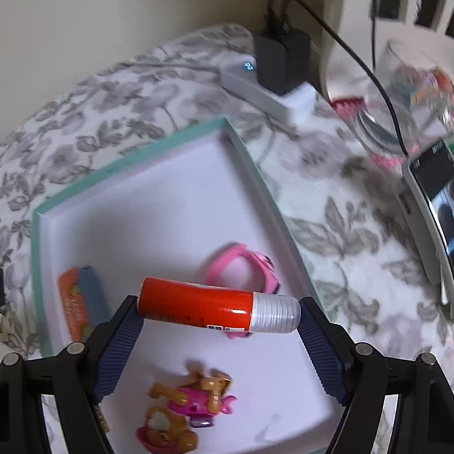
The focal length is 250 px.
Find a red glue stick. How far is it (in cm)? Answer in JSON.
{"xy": [209, 307], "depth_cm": 10.2}
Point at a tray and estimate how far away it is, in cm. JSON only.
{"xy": [133, 159], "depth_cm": 21.8}
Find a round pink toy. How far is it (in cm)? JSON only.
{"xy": [165, 437], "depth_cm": 12.1}
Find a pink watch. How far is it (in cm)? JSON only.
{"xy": [249, 263], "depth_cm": 18.8}
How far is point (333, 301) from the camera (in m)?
0.17
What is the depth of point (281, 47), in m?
0.16
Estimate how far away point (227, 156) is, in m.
0.23
